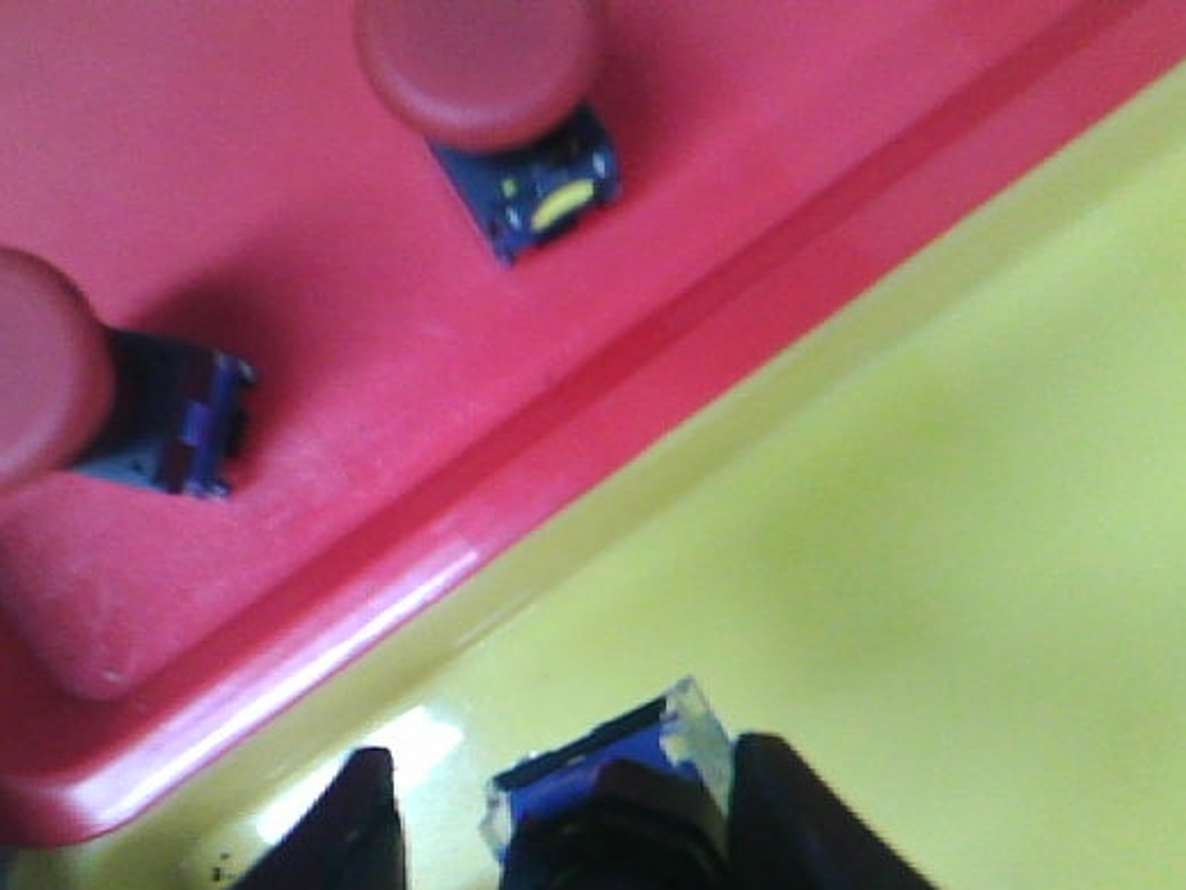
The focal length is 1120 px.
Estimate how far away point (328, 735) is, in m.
0.238
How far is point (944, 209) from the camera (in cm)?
21.6
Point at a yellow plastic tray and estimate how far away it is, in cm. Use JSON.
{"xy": [971, 550], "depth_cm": 24.0}
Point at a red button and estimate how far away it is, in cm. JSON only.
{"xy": [484, 74], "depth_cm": 16.7}
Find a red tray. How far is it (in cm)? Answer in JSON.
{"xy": [56, 646], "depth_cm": 24.4}
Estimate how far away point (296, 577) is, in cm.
23.8
